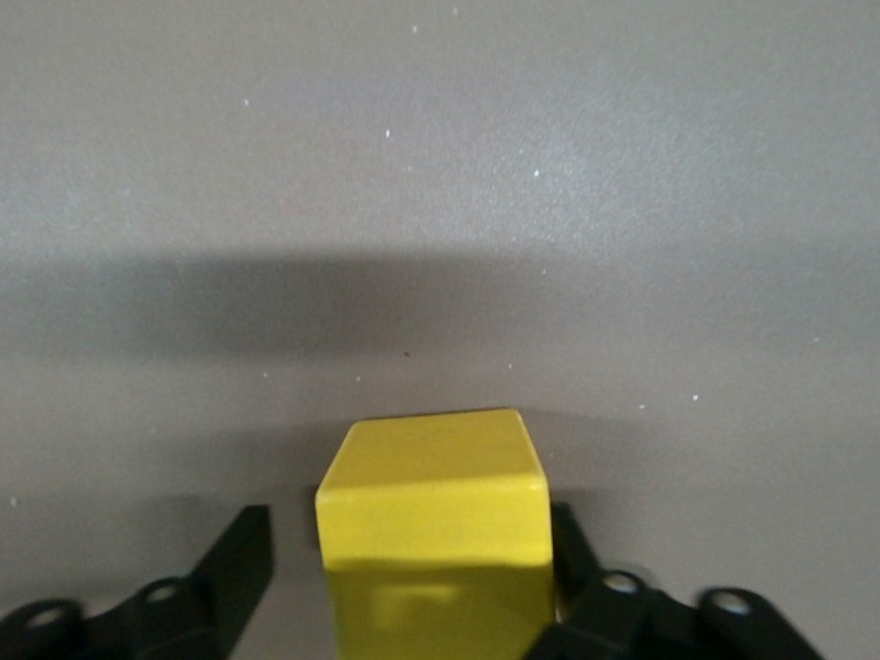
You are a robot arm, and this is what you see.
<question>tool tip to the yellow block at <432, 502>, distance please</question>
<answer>About 5.8 centimetres</answer>
